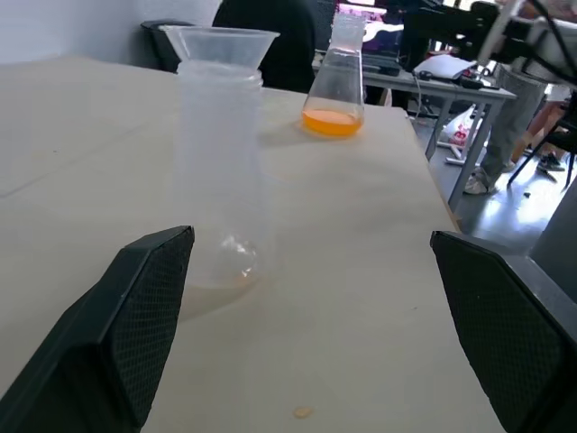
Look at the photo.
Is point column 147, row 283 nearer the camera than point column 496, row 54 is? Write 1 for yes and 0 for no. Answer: 1
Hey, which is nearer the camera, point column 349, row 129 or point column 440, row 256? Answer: Point column 440, row 256
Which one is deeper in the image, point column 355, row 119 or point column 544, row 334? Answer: Point column 355, row 119
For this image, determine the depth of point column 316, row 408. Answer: 0.159 m
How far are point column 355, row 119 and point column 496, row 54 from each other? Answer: 0.183 m
